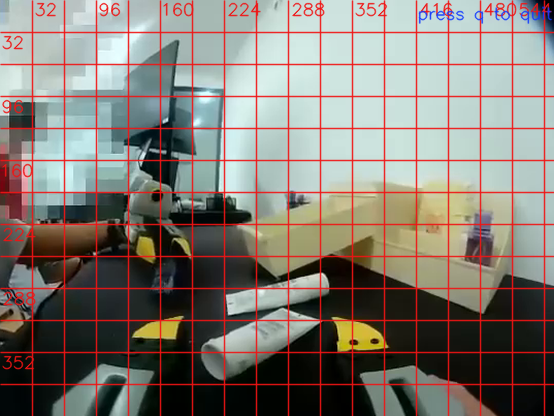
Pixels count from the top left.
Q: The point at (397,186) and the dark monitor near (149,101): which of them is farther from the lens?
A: The dark monitor near (149,101)
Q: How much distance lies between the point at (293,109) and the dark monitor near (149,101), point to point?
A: 0.66 m
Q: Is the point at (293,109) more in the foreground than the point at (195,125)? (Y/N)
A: Y
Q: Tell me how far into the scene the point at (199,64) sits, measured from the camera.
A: 2.09 m
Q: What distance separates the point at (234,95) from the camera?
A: 2.01 m
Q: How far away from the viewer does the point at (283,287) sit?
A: 0.22 m
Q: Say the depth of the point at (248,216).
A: 1.53 m
